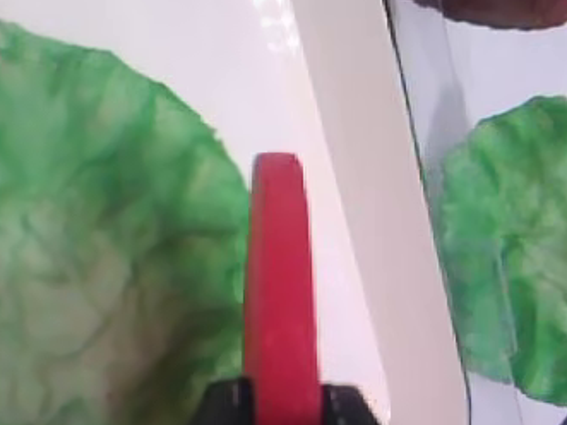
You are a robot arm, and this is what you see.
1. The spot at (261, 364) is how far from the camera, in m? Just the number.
0.104
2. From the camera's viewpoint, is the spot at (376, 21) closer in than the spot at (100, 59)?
no
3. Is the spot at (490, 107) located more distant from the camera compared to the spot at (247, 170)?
yes
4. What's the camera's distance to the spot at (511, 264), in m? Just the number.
0.290
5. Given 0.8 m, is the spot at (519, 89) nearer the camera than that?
yes
